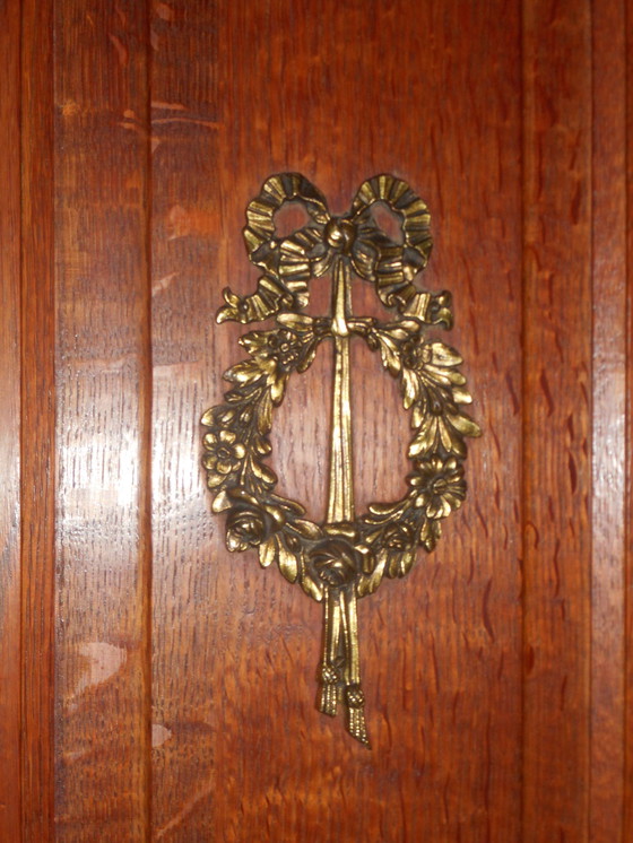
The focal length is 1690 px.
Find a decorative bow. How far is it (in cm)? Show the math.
Location: (332, 243)
Opposite edges: (224, 290), (430, 236)
Span in pixels = sqrt((430 - 224)^2 + (290 - 236)^2) = 213 px
True span: about 8.2 cm
Distance from the camera = focal length * true span / span in pixels = 1690 * 8.2 / 213 = 65.1 cm
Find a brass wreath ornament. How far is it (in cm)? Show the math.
Location: (293, 349)
Opposite edges: (352, 733), (365, 182)
Span in pixels = sqrt((365 - 352)^2 + (733 - 182)^2) = 551 px
True span: about 21.2 cm
Distance from the camera = focal length * true span / span in pixels = 1690 * 21.2 / 551 = 65.0 cm
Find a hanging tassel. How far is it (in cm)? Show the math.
Location: (343, 662)
Opposite edges: (336, 589), (353, 737)
Span in pixels = sqrt((353 - 336)^2 + (737 - 589)^2) = 149 px
True span: about 5.7 cm
Distance from the camera = focal length * true span / span in pixels = 1690 * 5.7 / 149 = 64.7 cm
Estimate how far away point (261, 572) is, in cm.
64.3
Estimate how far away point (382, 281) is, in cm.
65.4
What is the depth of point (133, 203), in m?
0.634
